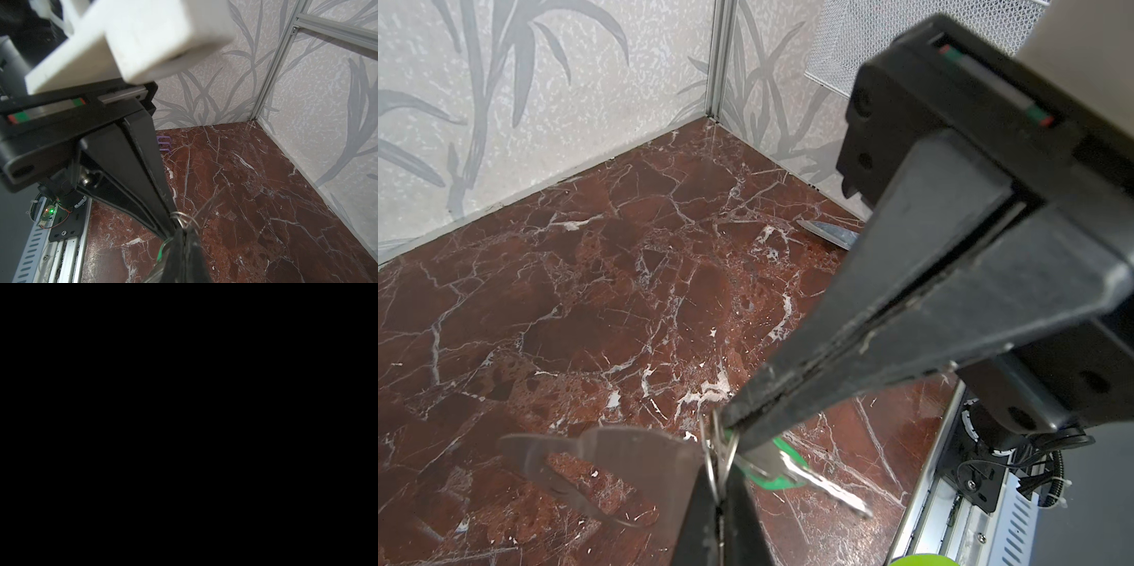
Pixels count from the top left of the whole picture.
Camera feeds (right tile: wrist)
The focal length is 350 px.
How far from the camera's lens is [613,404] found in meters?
0.408

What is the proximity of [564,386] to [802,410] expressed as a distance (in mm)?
421

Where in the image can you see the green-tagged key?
(771, 474)

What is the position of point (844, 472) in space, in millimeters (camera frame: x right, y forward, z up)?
(105, 432, -217)

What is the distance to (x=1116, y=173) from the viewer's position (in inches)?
3.22

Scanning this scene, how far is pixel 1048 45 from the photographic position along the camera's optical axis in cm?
8.4

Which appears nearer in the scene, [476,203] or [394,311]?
[394,311]

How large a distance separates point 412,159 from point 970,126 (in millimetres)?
648

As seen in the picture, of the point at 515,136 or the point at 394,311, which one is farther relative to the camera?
the point at 515,136

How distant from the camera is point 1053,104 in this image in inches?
3.33

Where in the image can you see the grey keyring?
(605, 460)

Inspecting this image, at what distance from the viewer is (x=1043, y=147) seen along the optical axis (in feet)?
0.262

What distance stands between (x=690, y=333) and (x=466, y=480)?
288 mm

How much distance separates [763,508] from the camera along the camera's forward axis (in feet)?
1.268

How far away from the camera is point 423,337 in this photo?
0.395 metres

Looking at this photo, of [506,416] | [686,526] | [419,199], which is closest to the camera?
[686,526]

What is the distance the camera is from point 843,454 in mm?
444

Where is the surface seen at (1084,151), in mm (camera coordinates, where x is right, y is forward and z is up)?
(71, 84, 27)

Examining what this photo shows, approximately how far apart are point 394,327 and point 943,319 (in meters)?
0.591
